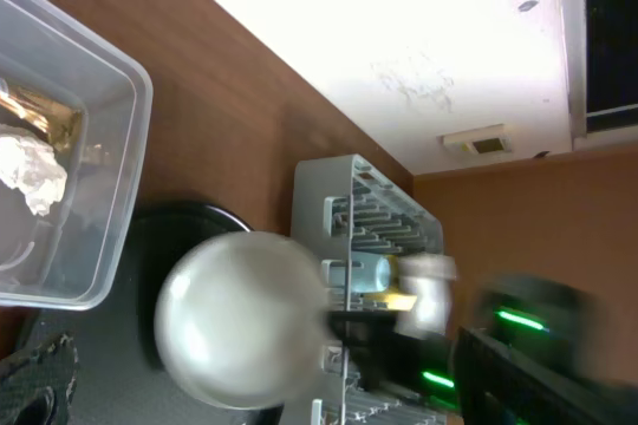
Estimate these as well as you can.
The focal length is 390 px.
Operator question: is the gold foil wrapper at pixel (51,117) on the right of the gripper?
no
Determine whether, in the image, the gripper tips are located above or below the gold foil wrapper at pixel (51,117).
below
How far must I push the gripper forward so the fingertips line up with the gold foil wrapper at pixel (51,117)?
~9.5 inches
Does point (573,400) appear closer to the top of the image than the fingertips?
no
